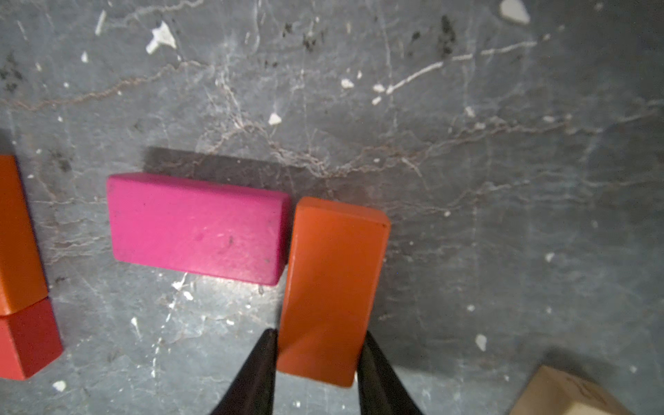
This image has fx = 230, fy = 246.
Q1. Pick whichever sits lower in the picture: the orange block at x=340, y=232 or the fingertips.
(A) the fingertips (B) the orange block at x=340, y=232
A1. A

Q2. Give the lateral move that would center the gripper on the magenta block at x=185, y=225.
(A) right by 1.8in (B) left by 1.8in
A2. B

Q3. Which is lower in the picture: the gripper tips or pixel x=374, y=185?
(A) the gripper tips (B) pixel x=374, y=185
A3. A

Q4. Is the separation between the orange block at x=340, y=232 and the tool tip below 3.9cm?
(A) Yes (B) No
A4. B

